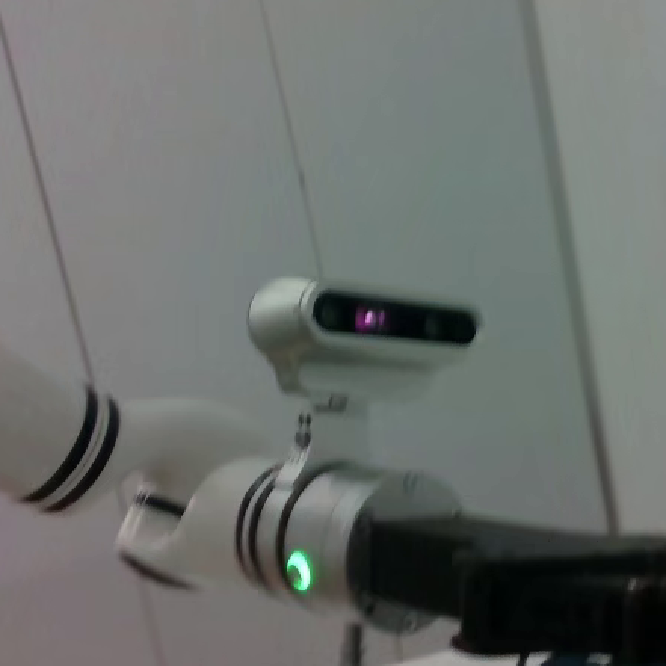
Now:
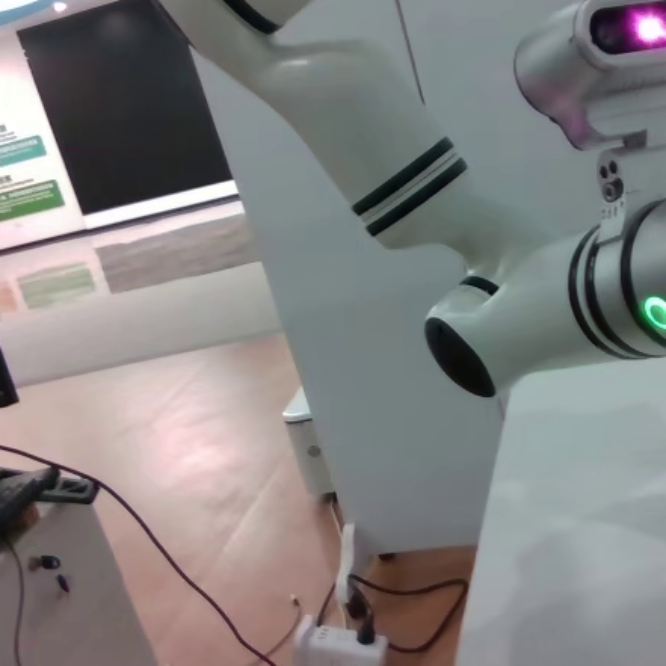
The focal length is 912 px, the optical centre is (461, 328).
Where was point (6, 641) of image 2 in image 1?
out of view
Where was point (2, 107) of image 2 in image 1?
out of view
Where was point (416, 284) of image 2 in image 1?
[82, 567]
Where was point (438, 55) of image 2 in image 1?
[108, 328]
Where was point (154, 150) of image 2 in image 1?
out of view
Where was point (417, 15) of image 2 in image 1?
[85, 288]
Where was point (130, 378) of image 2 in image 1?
out of view
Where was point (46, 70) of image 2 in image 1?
out of view
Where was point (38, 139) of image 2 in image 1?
out of view
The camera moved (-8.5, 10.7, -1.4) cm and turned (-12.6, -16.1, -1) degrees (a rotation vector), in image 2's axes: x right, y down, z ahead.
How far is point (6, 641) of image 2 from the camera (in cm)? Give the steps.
Same point in image 1: out of view, so can't triangulate
Depth by eye ≈ 121.2 cm
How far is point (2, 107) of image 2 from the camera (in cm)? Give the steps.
Same point in image 1: out of view, so can't triangulate
Depth by eye ≈ 447.1 cm
